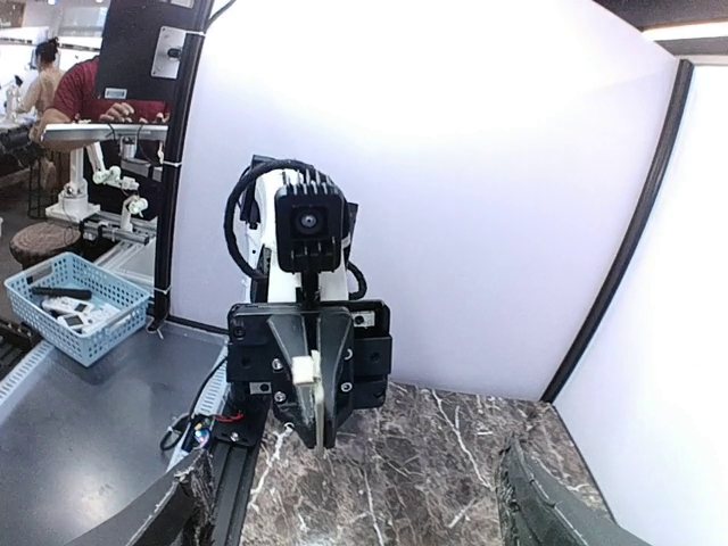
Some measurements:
Operator: Depth to the point at (112, 302), please. Answer in cm.
Robot: 77.8 cm
Operator: Which sits in front relative to the camera, the point at (386, 185) or the point at (257, 309)?
Robot: the point at (257, 309)
Operator: I'd like to know the distance between the point at (112, 302) and the point at (572, 438). Answer in cm.
Robot: 113.9 cm
Operator: Where along the depth axis is the point at (572, 438), counting from the camera (cm)?
Robot: 78.9 cm
Operator: The point at (590, 485) is how far from the camera (cm)?
Robot: 64.9 cm
Operator: Camera distance of the point at (403, 193) (cm)?
Robot: 73.1 cm
